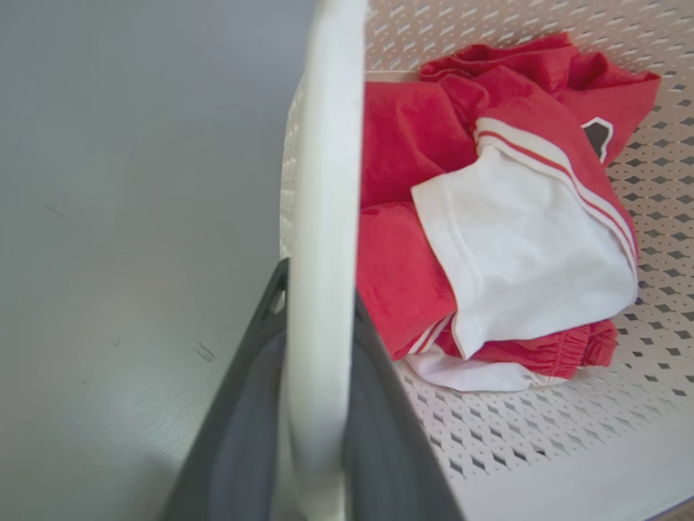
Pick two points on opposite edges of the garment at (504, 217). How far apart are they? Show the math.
Physical span ≈ 15.8 cm
Edges: (497, 361), (513, 48)
Span in pixels = √((513 - 497)² + (361 - 48)²) = 313 px
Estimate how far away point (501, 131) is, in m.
0.15
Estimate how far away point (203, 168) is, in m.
0.21
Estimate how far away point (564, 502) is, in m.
0.12
